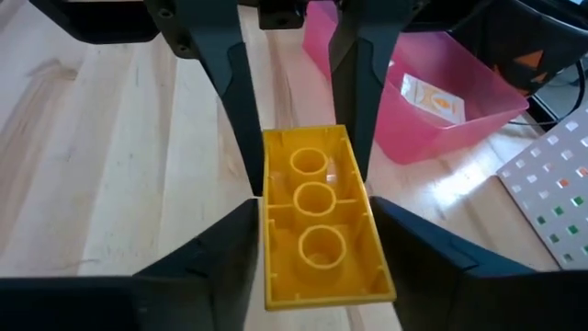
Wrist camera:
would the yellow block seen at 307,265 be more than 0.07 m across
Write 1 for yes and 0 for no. 0
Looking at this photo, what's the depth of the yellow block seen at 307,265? 0.075 m
